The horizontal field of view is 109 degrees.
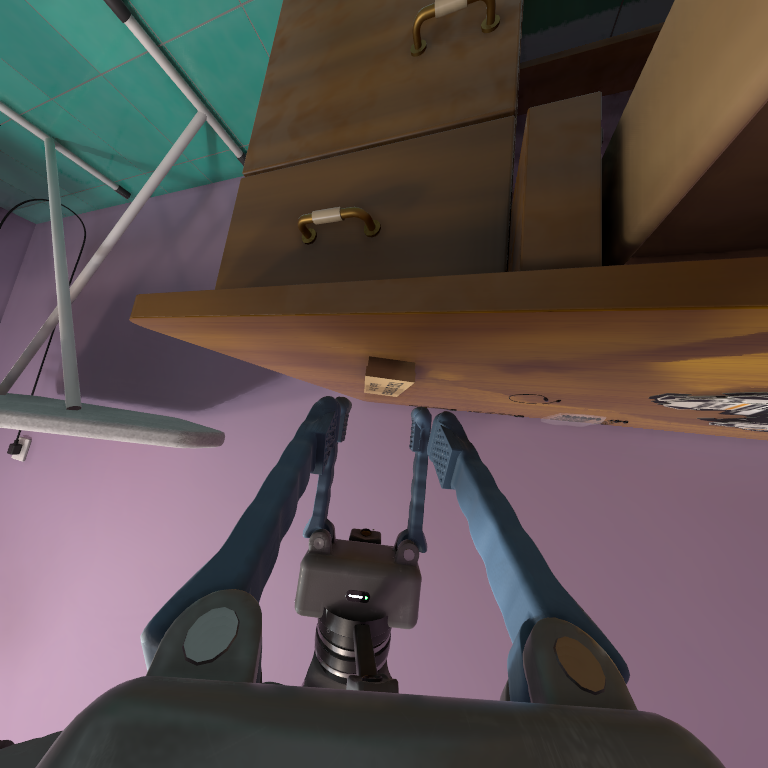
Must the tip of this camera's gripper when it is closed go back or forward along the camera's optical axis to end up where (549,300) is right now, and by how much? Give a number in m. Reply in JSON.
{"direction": "back", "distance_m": 0.069}

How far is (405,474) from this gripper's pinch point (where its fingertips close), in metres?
0.451

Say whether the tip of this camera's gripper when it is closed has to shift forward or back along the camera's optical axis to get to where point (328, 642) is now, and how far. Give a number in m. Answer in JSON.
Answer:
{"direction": "forward", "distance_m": 0.033}

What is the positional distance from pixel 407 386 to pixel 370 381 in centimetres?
3.1

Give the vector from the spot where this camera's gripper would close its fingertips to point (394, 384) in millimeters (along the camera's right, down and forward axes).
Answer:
(8, -28, 52)

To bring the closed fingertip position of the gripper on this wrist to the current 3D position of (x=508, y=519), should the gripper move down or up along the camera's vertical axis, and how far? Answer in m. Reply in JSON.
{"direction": "down", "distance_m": 0.021}

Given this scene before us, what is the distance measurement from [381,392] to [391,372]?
0.088 meters

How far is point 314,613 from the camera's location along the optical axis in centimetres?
21.1

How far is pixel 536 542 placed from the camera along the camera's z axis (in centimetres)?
49.5

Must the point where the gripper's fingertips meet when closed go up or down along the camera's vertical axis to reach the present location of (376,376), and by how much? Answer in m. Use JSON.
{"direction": "up", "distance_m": 0.034}

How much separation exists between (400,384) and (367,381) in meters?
0.028

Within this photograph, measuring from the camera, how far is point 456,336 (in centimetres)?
14.3

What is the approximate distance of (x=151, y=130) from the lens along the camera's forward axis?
2.722 ft

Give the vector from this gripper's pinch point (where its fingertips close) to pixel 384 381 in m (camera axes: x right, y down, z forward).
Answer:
(0.000, -0.030, 0.043)

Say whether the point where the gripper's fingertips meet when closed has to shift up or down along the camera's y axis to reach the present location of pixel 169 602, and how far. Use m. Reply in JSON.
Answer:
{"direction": "down", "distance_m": 0.020}

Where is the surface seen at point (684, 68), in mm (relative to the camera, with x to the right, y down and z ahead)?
(92, -96, 83)

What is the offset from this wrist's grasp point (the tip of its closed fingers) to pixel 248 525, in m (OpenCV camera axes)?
(-0.041, 0.014, -0.094)

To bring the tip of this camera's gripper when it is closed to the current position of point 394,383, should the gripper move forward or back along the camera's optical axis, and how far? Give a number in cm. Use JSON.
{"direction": "forward", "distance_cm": 4.7}

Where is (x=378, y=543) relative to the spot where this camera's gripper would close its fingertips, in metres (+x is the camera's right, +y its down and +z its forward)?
(-0.006, 0.126, 0.088)

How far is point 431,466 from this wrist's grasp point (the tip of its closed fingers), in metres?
0.440
